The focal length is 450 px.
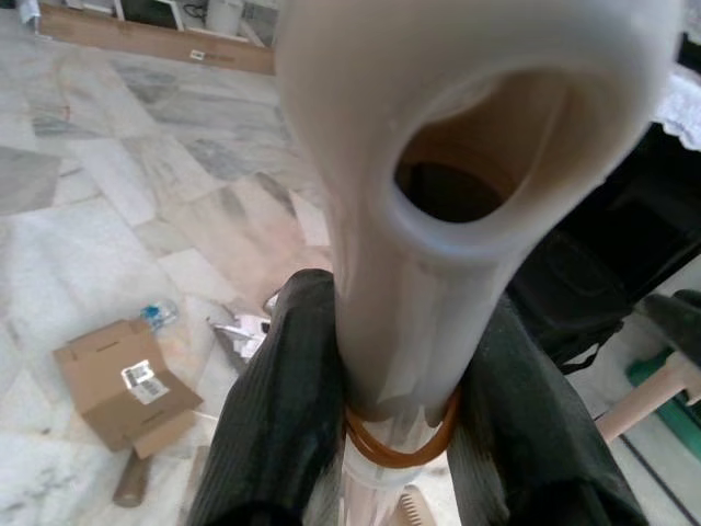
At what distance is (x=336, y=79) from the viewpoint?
0.163 feet

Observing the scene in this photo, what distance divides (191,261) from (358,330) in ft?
3.630

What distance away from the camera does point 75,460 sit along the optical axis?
0.725m

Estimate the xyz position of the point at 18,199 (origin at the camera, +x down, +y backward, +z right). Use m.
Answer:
(-0.140, -1.016, -0.767)

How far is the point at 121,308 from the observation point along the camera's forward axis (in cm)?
93.1

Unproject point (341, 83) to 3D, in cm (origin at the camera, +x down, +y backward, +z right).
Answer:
(-2.0, -5.0, -0.1)

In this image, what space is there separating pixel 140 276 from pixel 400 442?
1.050 m

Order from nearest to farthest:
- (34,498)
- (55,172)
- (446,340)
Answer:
1. (446,340)
2. (34,498)
3. (55,172)

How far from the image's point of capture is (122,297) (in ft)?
3.116

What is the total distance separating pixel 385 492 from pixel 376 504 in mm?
11

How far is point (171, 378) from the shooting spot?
2.798 ft

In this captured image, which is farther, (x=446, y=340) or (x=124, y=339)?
(x=124, y=339)

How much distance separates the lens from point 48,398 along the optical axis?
2.528 feet

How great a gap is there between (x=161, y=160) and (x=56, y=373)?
0.710 metres

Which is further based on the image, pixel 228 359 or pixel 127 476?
pixel 228 359

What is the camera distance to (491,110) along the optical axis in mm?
55

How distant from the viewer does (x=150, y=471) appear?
75.4cm

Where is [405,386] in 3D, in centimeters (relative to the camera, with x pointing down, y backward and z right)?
(1.8, -6.3, 0.7)

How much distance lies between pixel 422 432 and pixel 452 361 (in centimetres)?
1.7

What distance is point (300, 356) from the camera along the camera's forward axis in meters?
0.065

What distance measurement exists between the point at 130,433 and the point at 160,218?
58.4cm

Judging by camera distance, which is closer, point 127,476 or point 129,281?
point 127,476

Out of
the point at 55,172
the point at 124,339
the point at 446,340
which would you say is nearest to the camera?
the point at 446,340
